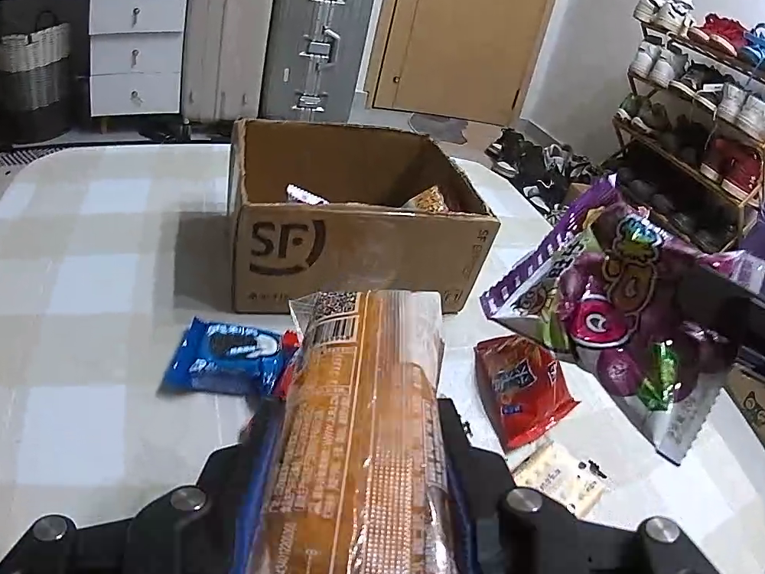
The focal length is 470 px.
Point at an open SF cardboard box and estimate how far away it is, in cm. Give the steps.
Pixel: (363, 260)
Edge pixels: (228, 216), (494, 216)
Size in the image = 494 - 228 = 266 px
Physical size ≈ 22.8 cm
Depth = focal length · physical size / size in the image = 470 · 22.8 / 266 = 40.3 cm
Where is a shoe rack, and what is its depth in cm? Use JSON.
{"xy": [715, 115], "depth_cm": 131.4}
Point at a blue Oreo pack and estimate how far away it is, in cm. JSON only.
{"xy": [226, 356], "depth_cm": 34.4}
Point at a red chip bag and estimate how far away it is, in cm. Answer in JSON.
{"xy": [524, 383], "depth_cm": 36.6}
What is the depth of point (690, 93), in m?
1.38
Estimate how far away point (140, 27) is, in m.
1.46
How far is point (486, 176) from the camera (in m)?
0.78
